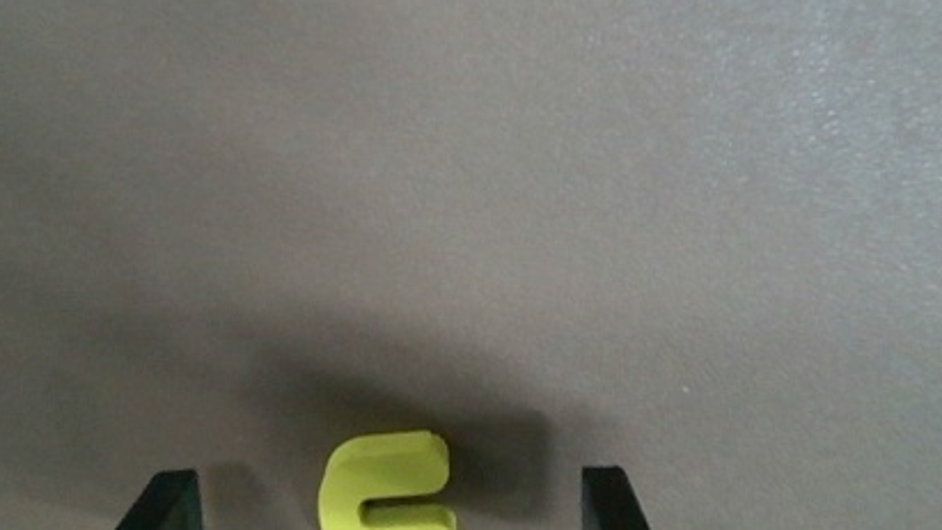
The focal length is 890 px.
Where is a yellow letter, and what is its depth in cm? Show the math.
Pixel: (388, 499)
Edges: (316, 511), (437, 497)
Size in the image = sqrt((437 - 316)^2 + (511 - 497)^2) = 122 px
Physical size ≈ 2.3 cm
Depth = focal length * physical size / size in the image = 890 * 2.3 / 122 = 16.8 cm
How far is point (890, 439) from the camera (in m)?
0.165
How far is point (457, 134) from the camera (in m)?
0.157
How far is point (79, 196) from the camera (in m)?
0.159
